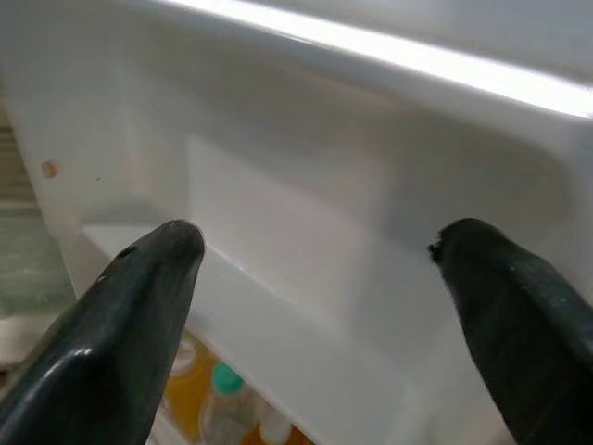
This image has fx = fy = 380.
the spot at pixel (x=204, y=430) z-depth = 42.3 cm
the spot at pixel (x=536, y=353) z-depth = 6.4 cm
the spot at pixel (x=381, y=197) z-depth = 20.7 cm
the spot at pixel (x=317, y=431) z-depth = 22.2 cm
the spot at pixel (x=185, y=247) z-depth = 9.0 cm
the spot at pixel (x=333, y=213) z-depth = 23.6 cm
